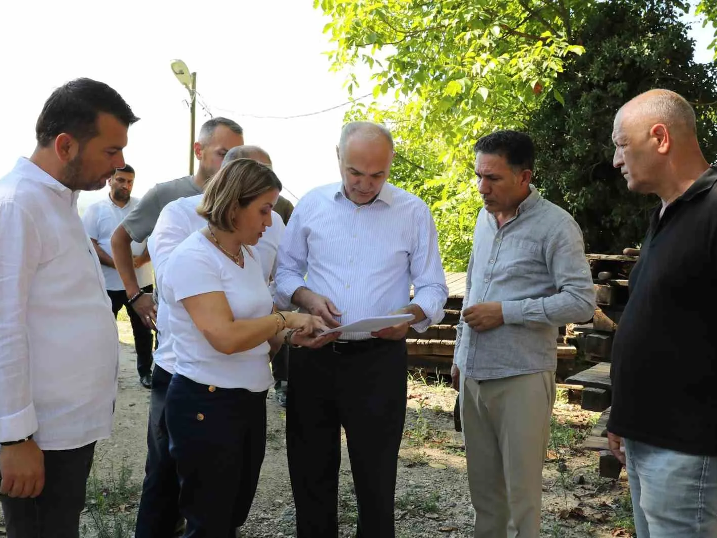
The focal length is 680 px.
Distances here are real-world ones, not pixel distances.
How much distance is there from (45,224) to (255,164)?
888mm

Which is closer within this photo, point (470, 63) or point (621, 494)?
point (621, 494)

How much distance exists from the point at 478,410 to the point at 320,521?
3.04 ft

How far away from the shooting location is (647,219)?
8.11 meters

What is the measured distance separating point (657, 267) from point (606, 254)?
6.09 meters

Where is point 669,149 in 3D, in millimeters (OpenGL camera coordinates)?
(1010, 387, -2176)

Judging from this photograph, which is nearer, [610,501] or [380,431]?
[380,431]

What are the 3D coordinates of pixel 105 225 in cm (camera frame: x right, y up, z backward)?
(-244, 42, -656)

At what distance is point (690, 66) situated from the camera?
28.3 ft

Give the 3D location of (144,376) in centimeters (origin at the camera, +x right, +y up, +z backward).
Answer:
(-219, -110, -695)

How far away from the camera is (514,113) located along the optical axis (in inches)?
403

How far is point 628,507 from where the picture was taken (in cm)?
428

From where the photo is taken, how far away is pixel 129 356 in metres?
8.53

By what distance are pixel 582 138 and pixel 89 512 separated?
7099 millimetres

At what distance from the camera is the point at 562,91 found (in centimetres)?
895

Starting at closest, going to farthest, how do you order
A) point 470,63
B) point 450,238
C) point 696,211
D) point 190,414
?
point 696,211 < point 190,414 < point 470,63 < point 450,238

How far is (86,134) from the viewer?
84.1 inches

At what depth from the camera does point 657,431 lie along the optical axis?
2.10m

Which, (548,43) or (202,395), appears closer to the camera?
(202,395)

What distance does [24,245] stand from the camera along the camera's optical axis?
1.97 metres

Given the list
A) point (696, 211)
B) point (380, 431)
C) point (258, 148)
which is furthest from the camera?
point (258, 148)

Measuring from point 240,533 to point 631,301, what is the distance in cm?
274

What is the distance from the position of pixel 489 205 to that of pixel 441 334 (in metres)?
4.16
